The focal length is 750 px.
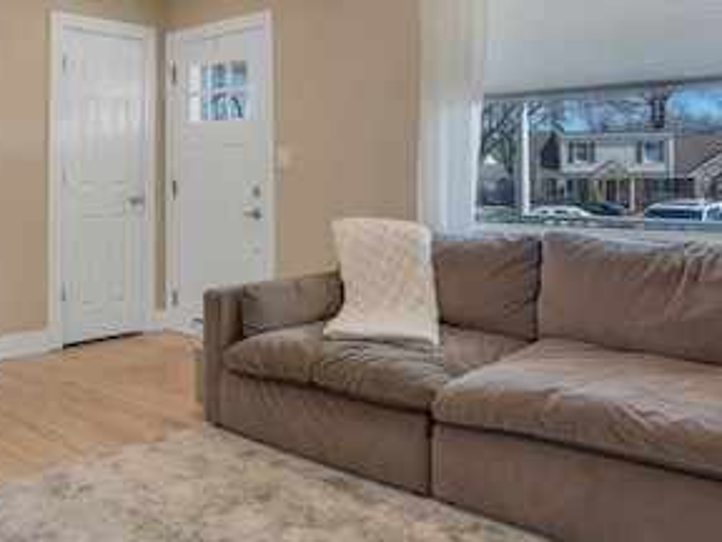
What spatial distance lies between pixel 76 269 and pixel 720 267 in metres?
3.77

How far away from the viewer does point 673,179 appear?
3.24 m

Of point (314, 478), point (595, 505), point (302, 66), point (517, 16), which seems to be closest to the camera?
point (595, 505)

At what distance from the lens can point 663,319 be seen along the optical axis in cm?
283

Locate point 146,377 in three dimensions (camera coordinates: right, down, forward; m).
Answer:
(-1.19, 0.57, 4.17)

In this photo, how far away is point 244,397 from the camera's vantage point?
3.20 m

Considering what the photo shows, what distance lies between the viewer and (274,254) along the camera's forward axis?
15.2ft

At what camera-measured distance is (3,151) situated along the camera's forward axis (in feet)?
14.4

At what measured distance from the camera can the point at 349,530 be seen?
2457 millimetres

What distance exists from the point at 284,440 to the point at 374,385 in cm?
57

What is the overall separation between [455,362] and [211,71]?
2.98 meters

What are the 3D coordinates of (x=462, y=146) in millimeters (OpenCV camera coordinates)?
(487, -612, 3610)

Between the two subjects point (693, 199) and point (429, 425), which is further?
point (693, 199)

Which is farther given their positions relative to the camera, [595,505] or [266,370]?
[266,370]

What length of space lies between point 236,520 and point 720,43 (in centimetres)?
257

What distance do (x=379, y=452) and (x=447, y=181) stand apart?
145 cm

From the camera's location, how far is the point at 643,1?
3139mm

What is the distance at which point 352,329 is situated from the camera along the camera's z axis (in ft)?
10.1

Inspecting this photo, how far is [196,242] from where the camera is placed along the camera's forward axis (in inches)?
201

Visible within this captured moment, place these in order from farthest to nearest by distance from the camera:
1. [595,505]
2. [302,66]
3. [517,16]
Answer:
[302,66] > [517,16] > [595,505]

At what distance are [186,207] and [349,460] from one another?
279 cm

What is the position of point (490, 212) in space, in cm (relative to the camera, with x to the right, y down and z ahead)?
(64, -31, 377)

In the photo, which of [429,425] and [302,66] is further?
[302,66]
